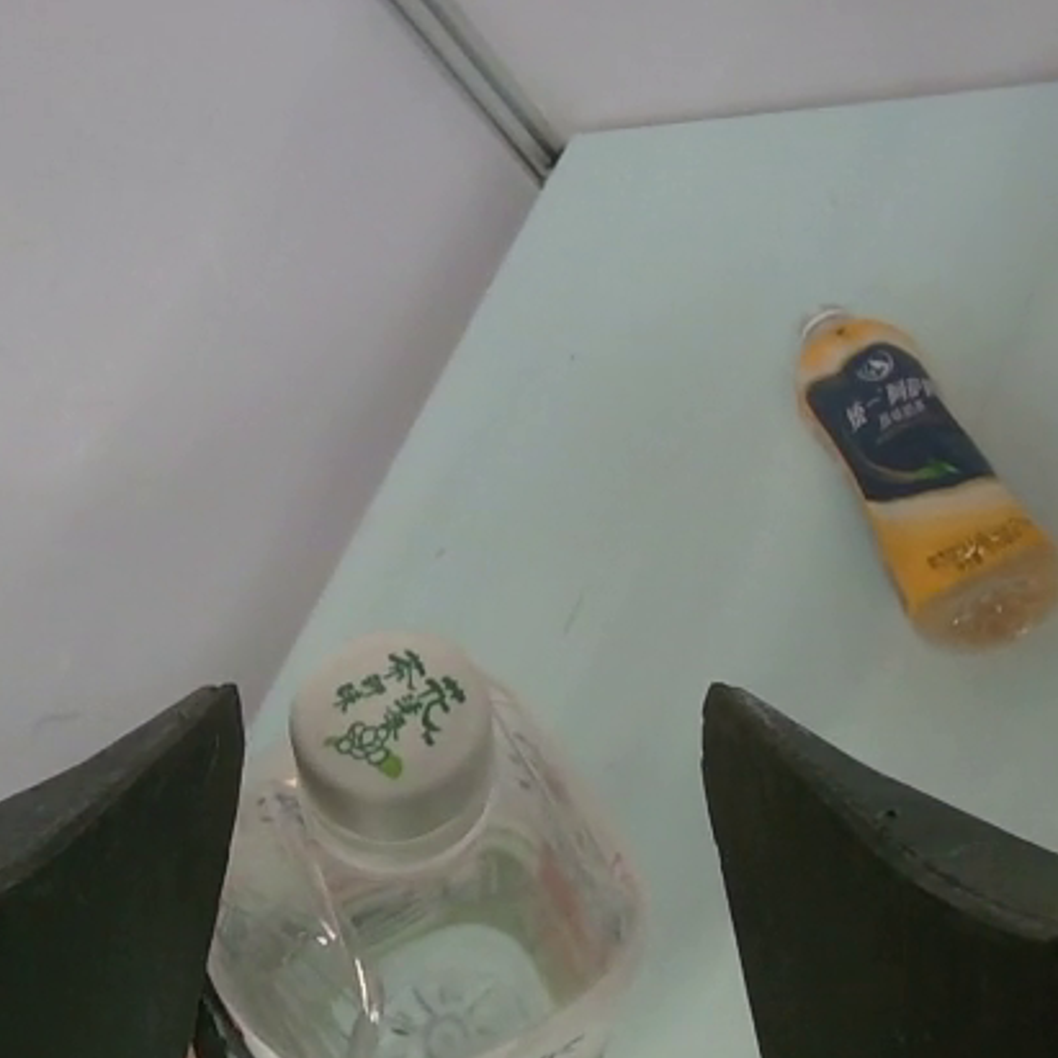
(1) If the photo were flipped upside down, which of the dark label near <881, 410> or the white cap near <389, 722> would end up nearer the bottom edge?
Solution: the dark label
(2) Measured horizontally, which is nearer the left border of the photo: the dark label near <881, 410> or the white cap near <389, 722>?
Solution: the white cap
(3) As a shutter curtain closes across the frame starting from the right, which is hidden last, the white cap near <389, 722> or the dark label near <881, 410>?
Solution: the white cap
(4) Someone ordered these by distance from the lens, farthest first: the white cap near <389, 722>, then the bottle near <976, 572>. Is that wrong or correct?
Solution: wrong
(5) For someone facing the lens head-on, which arm, right or left, could reach the bottle near <976, 572> without crossing their body?
Solution: left
(6) A laser rangefinder at the camera fires one pulse that strikes both the white cap near <389, 722> and the dark label near <881, 410>. Does the reflection off the white cap near <389, 722> come back later?
Solution: no
